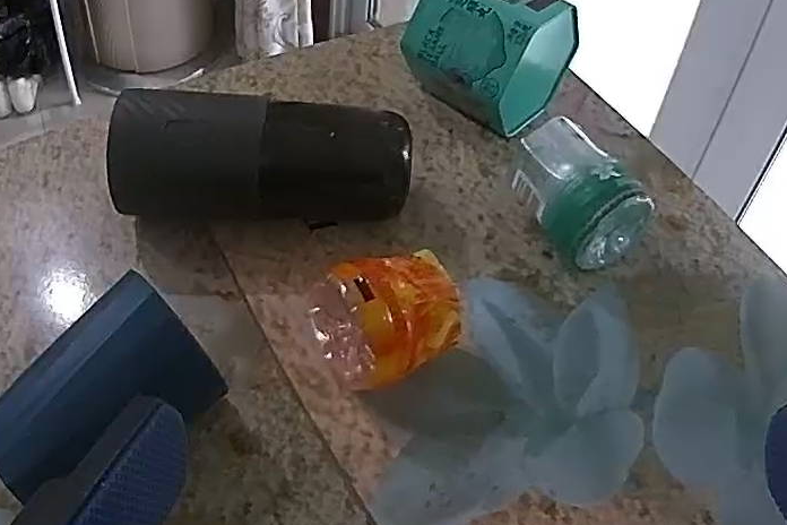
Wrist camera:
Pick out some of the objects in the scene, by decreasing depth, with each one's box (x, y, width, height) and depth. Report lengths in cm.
- clear jar with green lid: [512, 117, 143, 153], 39.1 cm
- black cylindrical bottle: [107, 89, 305, 134], 35.4 cm
- orange plastic bottle: [310, 250, 152, 140], 30.8 cm

